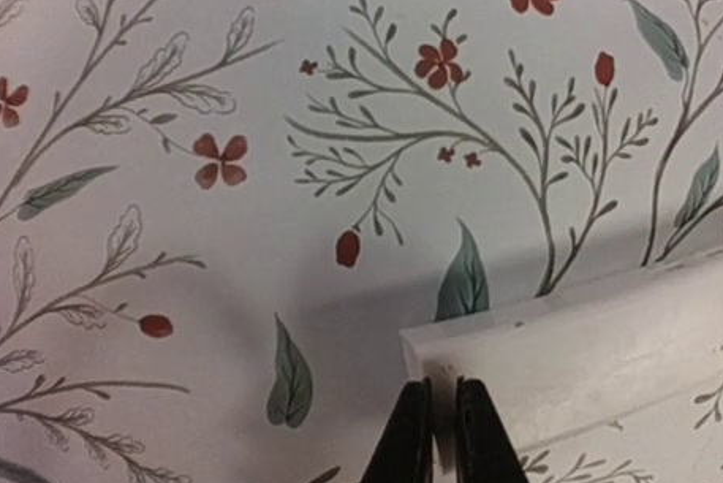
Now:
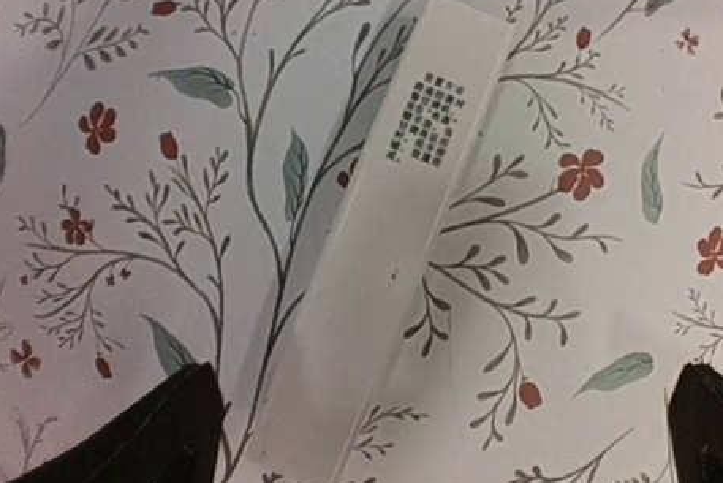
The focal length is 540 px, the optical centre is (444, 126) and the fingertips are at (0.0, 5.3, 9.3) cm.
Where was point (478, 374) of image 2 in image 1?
[716, 468]
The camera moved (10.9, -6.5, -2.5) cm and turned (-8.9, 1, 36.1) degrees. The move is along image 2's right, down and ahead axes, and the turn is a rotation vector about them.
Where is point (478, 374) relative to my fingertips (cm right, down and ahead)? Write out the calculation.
Same point in image 1: (716, 468)
Lens distortion: too large to triangulate
Estimated depth ≈ 16.5 cm
Right of the camera ≈ 1.1 cm
Down from the camera ≈ 8.2 cm
From the fingertips = (right, down, depth) − fingertips = (1.1, 8.2, 16.5) − (0.0, 5.3, 9.3) = (1.1, 2.9, 7.2) cm
Would the fingertips close on that exact spot? no
